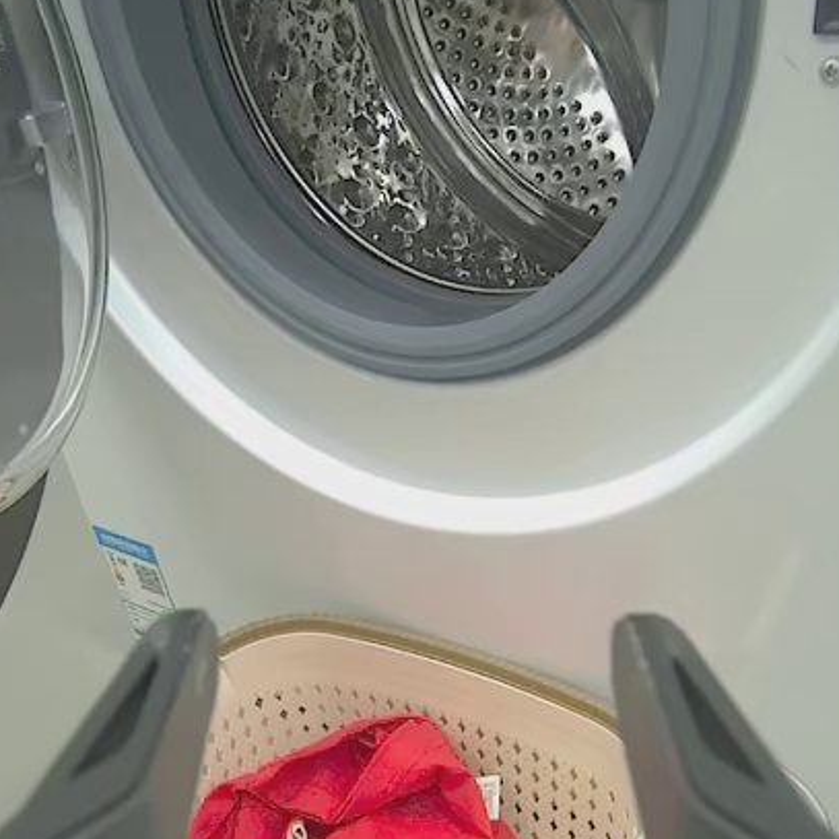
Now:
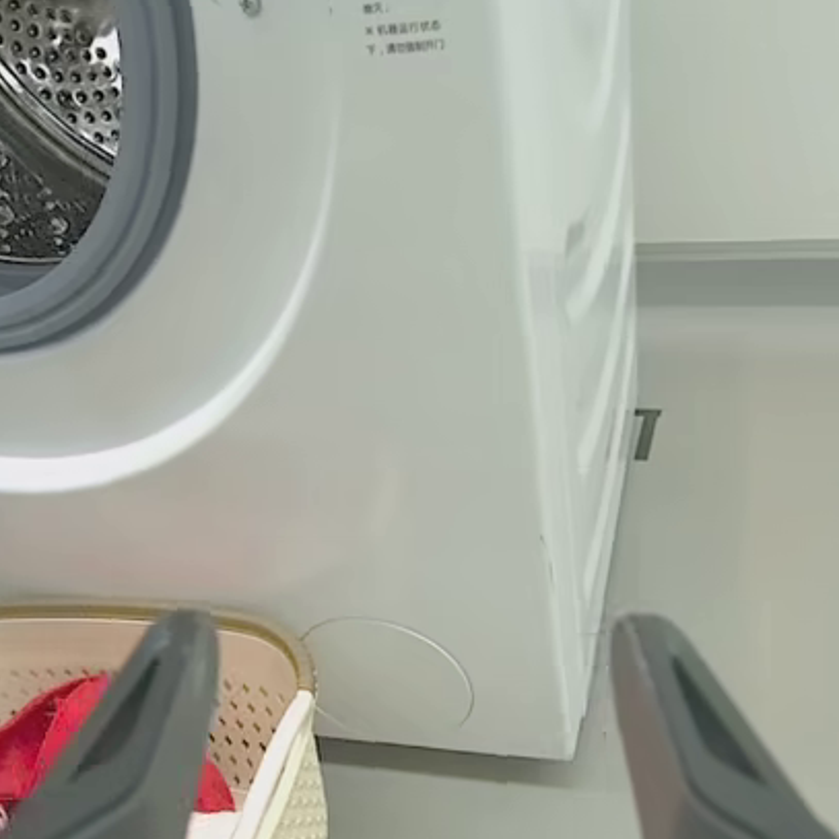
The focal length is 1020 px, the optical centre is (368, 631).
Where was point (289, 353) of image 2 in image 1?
[752, 450]
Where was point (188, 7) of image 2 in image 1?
[753, 62]
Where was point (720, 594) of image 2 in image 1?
out of view
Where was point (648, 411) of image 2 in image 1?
out of view
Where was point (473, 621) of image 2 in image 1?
out of view
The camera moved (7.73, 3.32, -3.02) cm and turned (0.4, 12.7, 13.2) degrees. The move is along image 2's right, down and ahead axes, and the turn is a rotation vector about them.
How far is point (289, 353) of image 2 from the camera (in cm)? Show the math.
Same point in image 1: (752, 450)
Lens distortion: small
Without the rotation = (752, 450) rotated by (-0.4, -12.7, -13.2) degrees = (465, 413)
Shift in x = 465 − 289 = 176 px
Pixels from centre = 465 − 368 = 97 px
Depth = (focal length × move right − pixels from centre × move ahead) ÷ shift = (1020 × 7.73 − 97 × (-3.02)) ÷ 176 = (7884.6 − (-292.94)) ÷ 176 = 8177.54 ÷ 176 = 46.5 cm
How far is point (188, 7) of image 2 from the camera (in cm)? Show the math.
Same point in image 1: (753, 62)
Lens distortion: too large to triangulate
Estimated depth ≈ 39.3 cm
